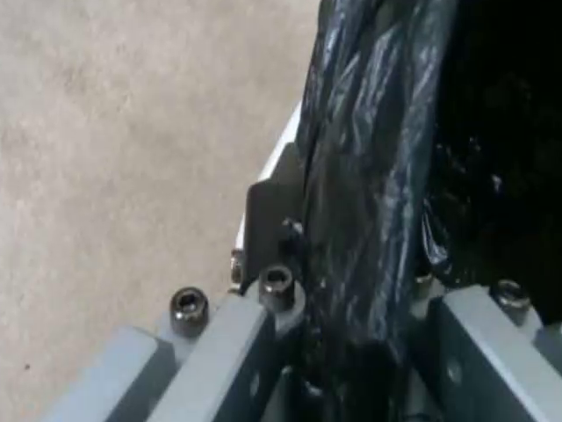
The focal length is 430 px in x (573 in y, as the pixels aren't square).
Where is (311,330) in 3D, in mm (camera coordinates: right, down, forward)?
(7, 20, 100)

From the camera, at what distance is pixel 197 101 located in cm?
42.9

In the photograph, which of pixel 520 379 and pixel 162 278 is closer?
pixel 520 379

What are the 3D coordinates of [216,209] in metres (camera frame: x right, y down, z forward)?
(-0.060, -0.001, 0.401)

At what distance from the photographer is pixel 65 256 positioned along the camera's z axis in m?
0.360

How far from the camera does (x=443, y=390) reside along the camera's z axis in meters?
0.097

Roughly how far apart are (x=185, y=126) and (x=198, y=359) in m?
0.357

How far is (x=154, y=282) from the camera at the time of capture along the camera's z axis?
370 mm

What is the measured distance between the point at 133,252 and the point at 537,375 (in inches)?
13.51

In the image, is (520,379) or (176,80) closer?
(520,379)

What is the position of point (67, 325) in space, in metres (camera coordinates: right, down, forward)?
(-0.174, 0.070, 0.346)

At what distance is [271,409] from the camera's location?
0.330 feet

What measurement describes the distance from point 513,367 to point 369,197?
35 mm

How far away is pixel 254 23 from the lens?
18.54 inches

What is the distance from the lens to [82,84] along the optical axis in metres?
0.409

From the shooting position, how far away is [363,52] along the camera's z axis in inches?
4.11

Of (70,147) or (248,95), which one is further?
(248,95)

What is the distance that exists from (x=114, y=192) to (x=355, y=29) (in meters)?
0.323

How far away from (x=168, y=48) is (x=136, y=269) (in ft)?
0.589

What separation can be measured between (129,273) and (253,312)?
0.996 feet

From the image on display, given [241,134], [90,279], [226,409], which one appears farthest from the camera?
[241,134]

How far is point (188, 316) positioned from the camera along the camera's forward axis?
0.096 m

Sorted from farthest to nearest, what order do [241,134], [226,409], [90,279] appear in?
[241,134] → [90,279] → [226,409]
